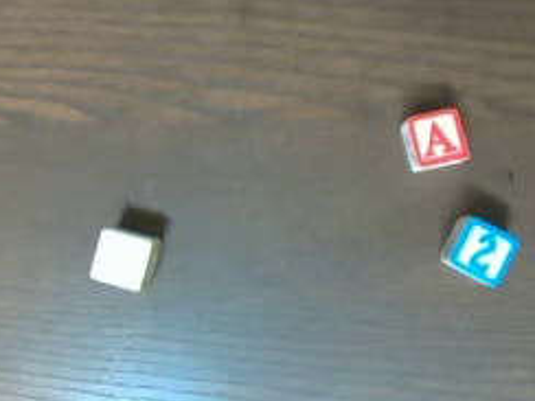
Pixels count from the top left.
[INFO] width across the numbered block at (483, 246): 3.6 cm
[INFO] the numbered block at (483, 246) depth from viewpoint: 39.4 cm
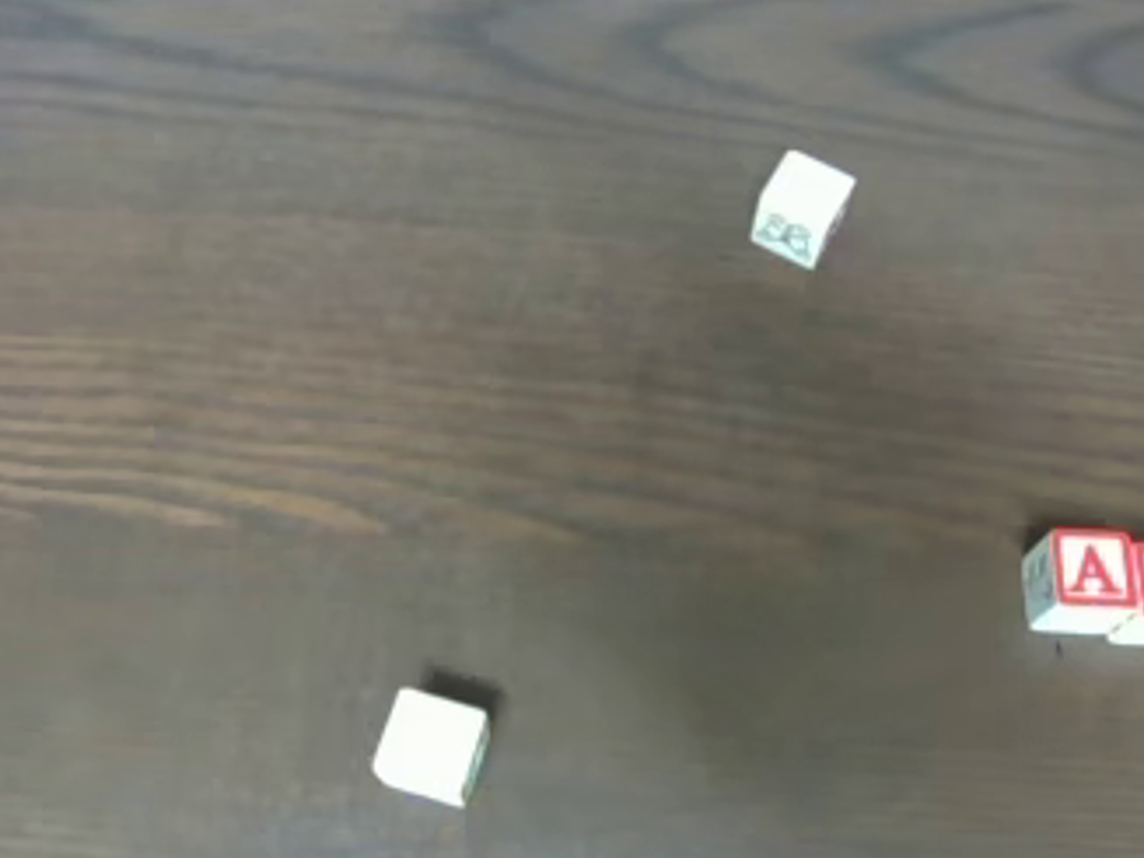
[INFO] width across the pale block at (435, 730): 3.3 cm
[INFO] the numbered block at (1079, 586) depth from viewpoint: 40.6 cm
